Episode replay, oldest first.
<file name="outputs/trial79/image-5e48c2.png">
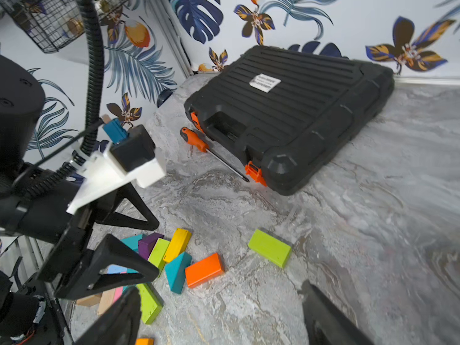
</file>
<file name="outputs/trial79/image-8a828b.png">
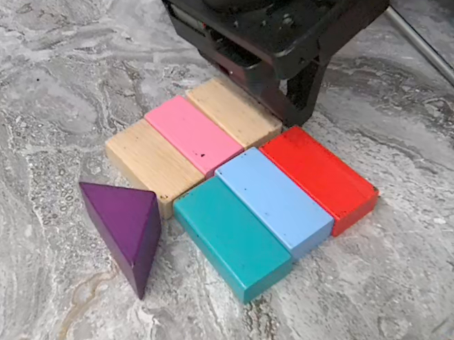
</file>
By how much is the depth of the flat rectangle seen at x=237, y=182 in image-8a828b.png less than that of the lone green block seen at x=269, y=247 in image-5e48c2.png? 6.9 cm
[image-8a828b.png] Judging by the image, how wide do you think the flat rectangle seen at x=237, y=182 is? 2.8 cm
